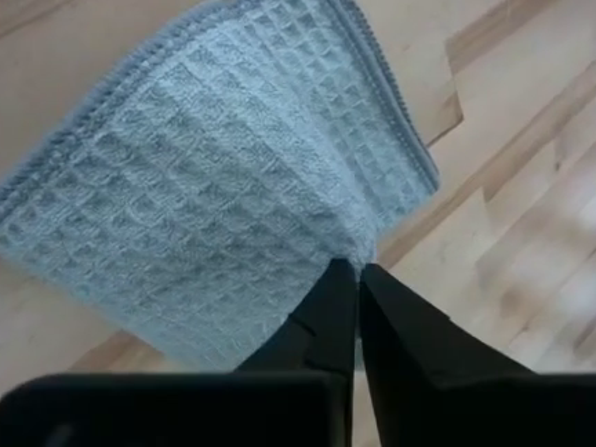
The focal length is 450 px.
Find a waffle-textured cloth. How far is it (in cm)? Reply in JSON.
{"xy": [214, 173], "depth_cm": 11.3}
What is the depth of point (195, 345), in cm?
13.4
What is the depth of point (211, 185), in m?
0.114
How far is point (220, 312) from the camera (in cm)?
12.9
